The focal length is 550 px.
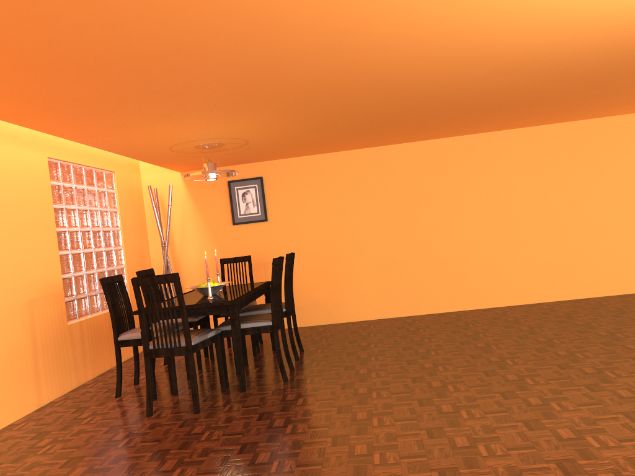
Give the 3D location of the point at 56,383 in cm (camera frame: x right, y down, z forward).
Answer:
(-182, 101, 383)

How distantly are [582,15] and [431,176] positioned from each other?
10.2 ft

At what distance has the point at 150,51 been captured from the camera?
84.7 inches

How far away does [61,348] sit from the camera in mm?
3932

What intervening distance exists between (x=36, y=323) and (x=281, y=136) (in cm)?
220

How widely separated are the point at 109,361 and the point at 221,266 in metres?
1.22

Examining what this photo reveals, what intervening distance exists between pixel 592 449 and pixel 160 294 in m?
3.36

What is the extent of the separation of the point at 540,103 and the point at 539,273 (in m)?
1.87

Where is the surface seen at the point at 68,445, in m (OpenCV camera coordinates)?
(-1.27, 1.06, 2.80)

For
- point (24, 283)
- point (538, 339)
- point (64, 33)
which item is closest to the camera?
point (64, 33)

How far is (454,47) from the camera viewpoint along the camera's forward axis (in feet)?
8.38

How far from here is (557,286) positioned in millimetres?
5345

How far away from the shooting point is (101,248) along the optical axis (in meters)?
4.71

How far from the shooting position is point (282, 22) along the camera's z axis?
6.61ft

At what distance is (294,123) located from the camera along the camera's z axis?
3.85 metres

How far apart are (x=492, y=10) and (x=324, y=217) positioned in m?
3.51

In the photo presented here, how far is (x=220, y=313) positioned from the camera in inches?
135

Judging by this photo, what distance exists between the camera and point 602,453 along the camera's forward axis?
203cm

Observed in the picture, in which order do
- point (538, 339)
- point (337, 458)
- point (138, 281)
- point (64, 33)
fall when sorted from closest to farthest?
point (64, 33)
point (337, 458)
point (138, 281)
point (538, 339)

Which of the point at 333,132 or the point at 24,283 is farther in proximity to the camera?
the point at 333,132

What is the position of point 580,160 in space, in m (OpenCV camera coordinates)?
(2.53, -0.75, 5.30)

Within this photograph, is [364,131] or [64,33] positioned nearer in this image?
[64,33]
